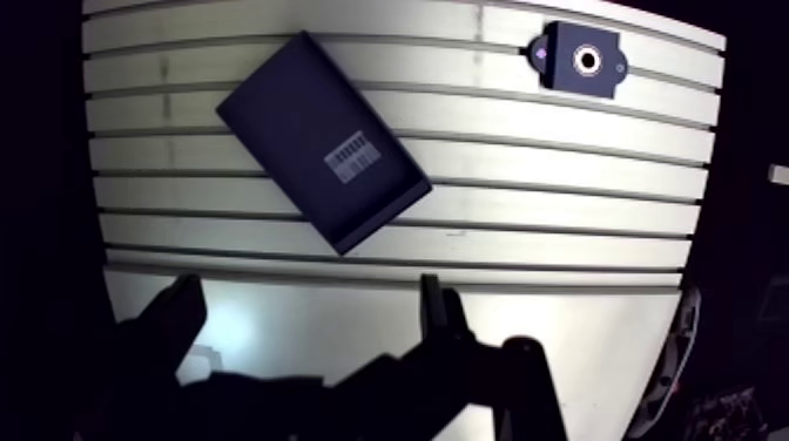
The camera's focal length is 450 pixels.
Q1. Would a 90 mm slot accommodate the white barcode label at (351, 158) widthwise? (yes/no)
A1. Yes

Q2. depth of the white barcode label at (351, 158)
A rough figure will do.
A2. 474 mm

